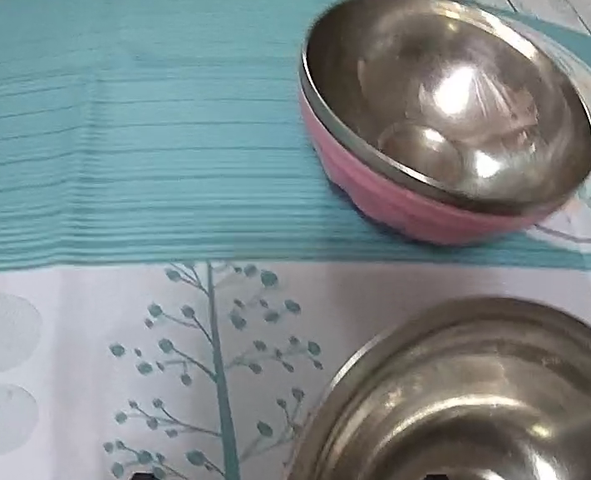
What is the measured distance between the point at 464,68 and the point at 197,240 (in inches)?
5.68

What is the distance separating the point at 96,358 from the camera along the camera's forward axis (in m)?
0.179

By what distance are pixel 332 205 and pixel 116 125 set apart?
11.2 cm

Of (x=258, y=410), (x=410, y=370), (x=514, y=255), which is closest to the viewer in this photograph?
(x=410, y=370)

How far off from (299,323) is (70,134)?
5.75 inches

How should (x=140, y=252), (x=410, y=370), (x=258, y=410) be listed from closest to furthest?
(x=410, y=370) → (x=258, y=410) → (x=140, y=252)

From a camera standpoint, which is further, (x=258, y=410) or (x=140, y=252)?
(x=140, y=252)

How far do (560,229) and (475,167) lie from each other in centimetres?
6.5

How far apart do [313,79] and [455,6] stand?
3.65 inches

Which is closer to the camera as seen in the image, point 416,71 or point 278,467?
point 278,467

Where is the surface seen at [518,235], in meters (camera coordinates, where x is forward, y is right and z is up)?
(0.236, 0.109, 0.006)

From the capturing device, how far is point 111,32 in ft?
0.909

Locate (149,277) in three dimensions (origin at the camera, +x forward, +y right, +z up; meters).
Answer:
(0.199, -0.058, -0.014)

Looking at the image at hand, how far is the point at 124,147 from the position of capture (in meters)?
0.231

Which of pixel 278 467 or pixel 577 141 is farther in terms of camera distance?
pixel 577 141

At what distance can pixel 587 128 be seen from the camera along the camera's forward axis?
0.621 feet

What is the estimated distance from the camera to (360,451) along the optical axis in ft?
0.470

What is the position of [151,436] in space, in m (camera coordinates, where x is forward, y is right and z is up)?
(0.167, -0.052, -0.068)

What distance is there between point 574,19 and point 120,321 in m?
0.432

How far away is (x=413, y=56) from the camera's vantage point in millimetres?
217

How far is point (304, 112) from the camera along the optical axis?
0.594ft

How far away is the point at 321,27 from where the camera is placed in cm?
19.3

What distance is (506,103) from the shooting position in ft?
0.721
